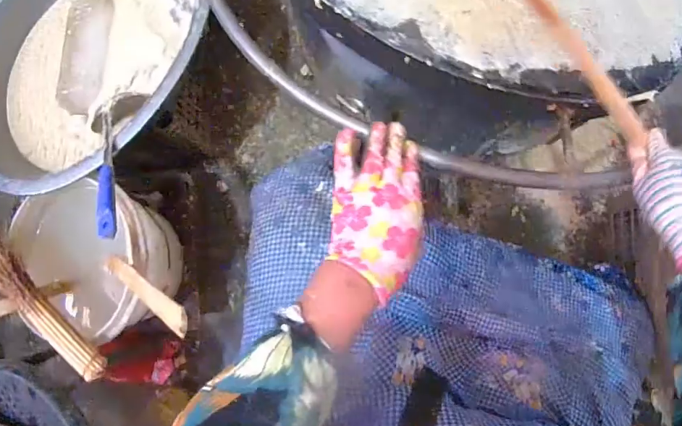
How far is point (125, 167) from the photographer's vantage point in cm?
82.1

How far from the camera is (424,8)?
421 mm

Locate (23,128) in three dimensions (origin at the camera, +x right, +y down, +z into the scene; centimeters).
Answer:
(-60.4, -17.1, 67.8)

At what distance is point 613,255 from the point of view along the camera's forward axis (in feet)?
2.822

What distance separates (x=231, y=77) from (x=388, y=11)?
598 millimetres

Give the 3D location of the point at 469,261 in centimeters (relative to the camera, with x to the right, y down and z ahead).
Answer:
(16.1, 6.0, 54.2)

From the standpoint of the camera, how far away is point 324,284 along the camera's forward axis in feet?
1.181

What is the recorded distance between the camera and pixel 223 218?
92.8 cm

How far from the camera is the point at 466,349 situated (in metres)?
0.471

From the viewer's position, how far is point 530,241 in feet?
2.969

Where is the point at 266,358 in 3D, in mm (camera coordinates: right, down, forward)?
(-58, 109, 323)

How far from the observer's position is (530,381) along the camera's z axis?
1.455 ft

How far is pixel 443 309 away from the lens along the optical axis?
1.599 ft
